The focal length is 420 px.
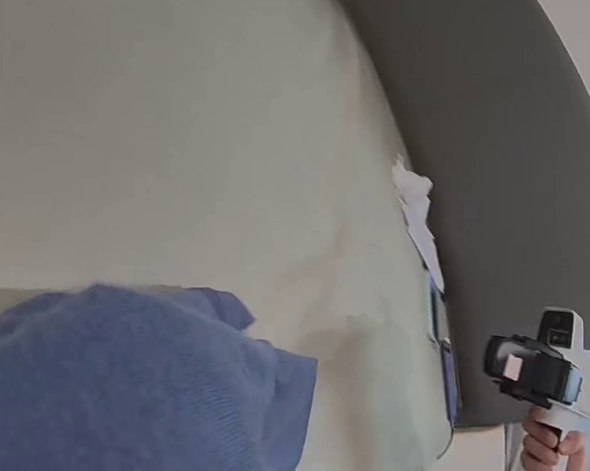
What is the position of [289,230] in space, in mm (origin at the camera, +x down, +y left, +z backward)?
(-4, 4, -363)

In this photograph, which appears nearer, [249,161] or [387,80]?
[249,161]

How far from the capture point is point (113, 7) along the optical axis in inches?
10.07

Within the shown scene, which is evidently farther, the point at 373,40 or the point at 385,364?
the point at 373,40

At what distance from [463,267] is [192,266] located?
856mm

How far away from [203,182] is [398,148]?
31.84 inches

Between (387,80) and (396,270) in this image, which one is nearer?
(396,270)

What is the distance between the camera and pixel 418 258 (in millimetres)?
828

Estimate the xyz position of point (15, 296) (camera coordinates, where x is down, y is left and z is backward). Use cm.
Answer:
(1.9, 10.8, -13.9)

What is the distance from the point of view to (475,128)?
0.97 m

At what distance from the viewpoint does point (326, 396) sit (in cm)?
33.9

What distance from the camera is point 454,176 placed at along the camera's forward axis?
0.99 metres

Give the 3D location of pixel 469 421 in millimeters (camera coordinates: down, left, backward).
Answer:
(402, -441, -908)

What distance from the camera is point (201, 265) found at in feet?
0.81

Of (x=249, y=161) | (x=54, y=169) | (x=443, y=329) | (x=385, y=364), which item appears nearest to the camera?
(x=54, y=169)

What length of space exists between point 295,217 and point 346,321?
0.12 meters

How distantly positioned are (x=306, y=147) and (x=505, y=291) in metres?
0.68

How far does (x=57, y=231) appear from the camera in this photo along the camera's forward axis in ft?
0.55

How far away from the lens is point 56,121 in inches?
7.28

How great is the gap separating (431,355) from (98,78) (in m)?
0.71

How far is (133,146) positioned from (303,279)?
18.8 cm

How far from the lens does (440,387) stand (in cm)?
79.1

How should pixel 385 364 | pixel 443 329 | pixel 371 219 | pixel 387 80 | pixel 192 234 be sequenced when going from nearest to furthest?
pixel 192 234
pixel 385 364
pixel 371 219
pixel 443 329
pixel 387 80
